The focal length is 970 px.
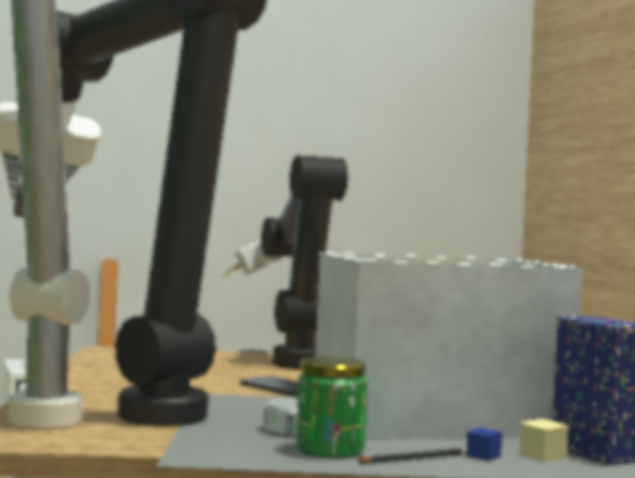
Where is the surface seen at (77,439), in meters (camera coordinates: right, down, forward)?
(-0.279, 0.234, 1.138)

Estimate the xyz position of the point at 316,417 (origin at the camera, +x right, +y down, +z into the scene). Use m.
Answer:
(-0.001, 0.200, 1.095)

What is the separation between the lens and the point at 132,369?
1.239m

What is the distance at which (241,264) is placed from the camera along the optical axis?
2020mm

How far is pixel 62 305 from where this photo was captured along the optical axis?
3.856 ft

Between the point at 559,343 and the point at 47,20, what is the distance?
72.3 cm

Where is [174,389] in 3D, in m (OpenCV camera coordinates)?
(-0.183, 0.191, 1.244)

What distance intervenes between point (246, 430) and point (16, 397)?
283 millimetres

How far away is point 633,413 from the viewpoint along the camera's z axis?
3.719ft

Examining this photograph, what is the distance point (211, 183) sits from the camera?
123.1 centimetres

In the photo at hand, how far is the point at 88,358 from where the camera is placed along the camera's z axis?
174.7 centimetres

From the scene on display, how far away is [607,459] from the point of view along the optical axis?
1120 millimetres

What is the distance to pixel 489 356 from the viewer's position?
48.44 inches

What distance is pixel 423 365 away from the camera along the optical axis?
47.65 inches

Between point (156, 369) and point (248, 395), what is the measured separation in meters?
0.272
